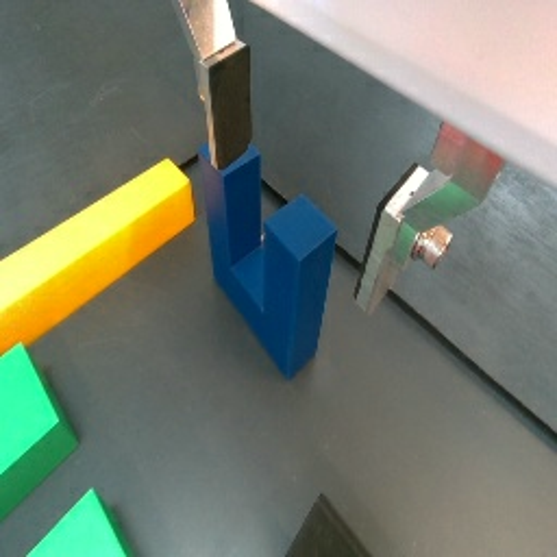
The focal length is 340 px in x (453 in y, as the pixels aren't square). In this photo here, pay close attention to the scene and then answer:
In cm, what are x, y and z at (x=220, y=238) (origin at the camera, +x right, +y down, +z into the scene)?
(-3.8, -2.4, 25.5)

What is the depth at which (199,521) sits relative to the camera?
207 millimetres

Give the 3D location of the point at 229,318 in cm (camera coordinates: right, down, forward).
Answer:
(-3.5, 2.3, 28.3)

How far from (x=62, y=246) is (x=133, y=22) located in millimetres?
194

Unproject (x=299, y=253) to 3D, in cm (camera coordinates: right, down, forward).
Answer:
(1.5, -1.1, 18.3)

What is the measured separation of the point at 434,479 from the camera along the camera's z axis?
223 mm

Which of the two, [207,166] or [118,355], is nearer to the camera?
[207,166]

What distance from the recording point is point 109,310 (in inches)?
11.14

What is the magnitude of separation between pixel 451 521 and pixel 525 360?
10.4 cm

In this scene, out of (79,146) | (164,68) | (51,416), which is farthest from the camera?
(164,68)

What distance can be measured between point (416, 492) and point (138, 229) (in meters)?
0.260

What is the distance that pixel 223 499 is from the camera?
214mm

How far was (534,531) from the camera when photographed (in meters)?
0.210

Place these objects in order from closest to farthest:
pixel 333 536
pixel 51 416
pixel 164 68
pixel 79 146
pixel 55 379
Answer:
1. pixel 333 536
2. pixel 51 416
3. pixel 55 379
4. pixel 79 146
5. pixel 164 68

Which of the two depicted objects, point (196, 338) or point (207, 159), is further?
point (196, 338)

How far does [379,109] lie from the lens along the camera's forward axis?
0.990 feet

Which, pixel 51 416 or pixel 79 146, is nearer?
pixel 51 416

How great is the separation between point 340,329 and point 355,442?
71mm

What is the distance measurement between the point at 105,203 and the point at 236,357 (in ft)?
0.500

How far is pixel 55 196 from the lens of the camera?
0.306 m

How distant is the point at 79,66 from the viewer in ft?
1.038

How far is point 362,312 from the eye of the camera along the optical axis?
291mm

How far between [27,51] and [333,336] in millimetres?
321
